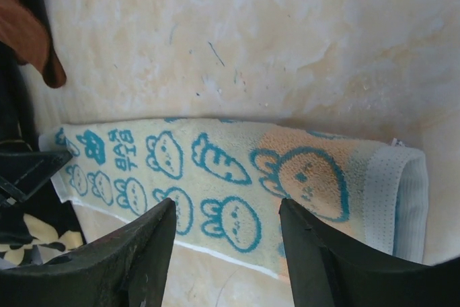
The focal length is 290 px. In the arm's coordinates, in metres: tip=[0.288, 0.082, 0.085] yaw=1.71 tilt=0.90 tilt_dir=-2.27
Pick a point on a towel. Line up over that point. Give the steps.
Towel: at (226, 165)
Going straight down, the gripper lands at: (288, 178)
Gap right in the image: about -0.056 m
Gap up in the image: about 0.000 m
Image right, in the arm's axes = (cos(yaw), sin(yaw)) = (cos(1.71), sin(1.71)) = (-0.139, 0.990)
Image up, in the arm's axes = (-sin(yaw), cos(yaw)) = (-0.990, -0.139)
Move = gap right * image right + gap up * image up = -0.056 * (-0.139, 0.990) + 0.000 * (-0.990, -0.139) = (0.008, -0.055) m
New position = tip + move = (0.288, 0.082) + (0.008, -0.055) = (0.296, 0.027) m
Distance to move = sqrt(0.008^2 + (-0.055)^2) = 0.056 m
Lined up to begin with (within 0.02 m)? 0.056 >= 0.02, so no
